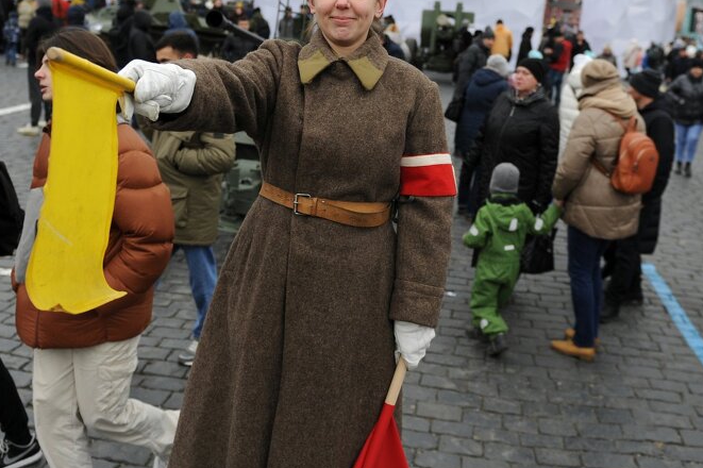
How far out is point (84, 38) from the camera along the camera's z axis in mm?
2866

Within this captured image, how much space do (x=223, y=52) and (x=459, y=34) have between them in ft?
37.1

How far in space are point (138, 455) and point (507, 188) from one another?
284cm

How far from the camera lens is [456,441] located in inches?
167

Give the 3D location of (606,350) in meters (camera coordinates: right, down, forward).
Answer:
(1.75, 0.79, 5.61)

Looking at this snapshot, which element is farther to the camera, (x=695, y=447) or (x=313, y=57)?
(x=695, y=447)

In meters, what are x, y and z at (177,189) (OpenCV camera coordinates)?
(-1.00, -0.26, 4.64)

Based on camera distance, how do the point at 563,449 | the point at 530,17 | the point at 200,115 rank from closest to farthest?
the point at 200,115, the point at 563,449, the point at 530,17

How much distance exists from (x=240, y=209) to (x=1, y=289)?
6.05 feet

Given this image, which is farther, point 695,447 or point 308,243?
point 695,447

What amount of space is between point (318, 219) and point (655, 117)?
179 inches

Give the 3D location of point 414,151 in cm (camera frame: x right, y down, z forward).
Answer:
(17, -23, 220)

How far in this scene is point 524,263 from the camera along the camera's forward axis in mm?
5641

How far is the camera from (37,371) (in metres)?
3.05

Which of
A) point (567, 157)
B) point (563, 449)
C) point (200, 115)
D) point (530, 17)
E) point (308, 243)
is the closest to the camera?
point (200, 115)

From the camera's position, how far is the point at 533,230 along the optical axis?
17.9ft

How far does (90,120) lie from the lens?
5.70 feet

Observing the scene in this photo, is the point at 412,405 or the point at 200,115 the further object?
the point at 412,405

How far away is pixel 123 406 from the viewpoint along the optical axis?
10.5 feet

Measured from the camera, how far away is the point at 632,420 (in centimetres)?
463

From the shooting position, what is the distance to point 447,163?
7.35 ft

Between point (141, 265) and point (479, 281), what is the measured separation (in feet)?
9.83

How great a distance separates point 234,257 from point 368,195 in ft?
1.41
